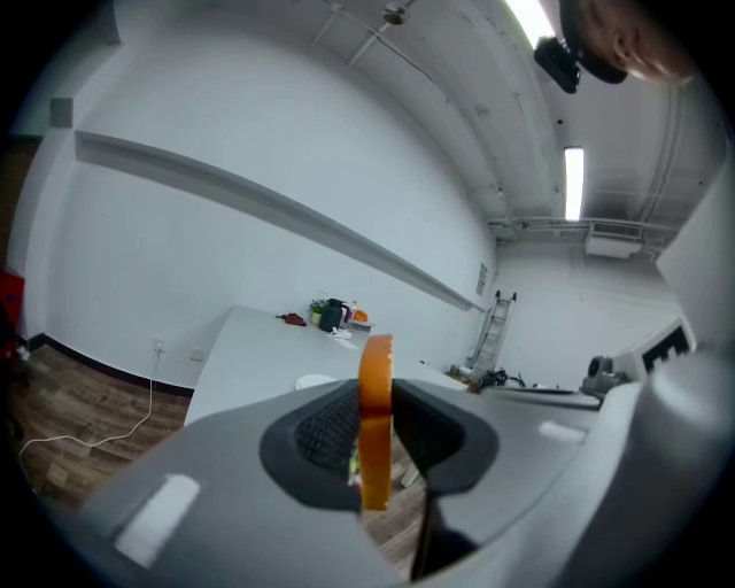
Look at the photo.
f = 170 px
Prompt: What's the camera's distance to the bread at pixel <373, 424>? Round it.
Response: ~10 centimeters

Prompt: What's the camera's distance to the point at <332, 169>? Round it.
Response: ~101 centimeters

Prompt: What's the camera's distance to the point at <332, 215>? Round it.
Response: ~107 centimeters

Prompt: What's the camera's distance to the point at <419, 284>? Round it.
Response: ~190 centimeters

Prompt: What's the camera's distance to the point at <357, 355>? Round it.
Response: ~80 centimeters

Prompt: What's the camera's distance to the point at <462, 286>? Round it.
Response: ~227 centimeters

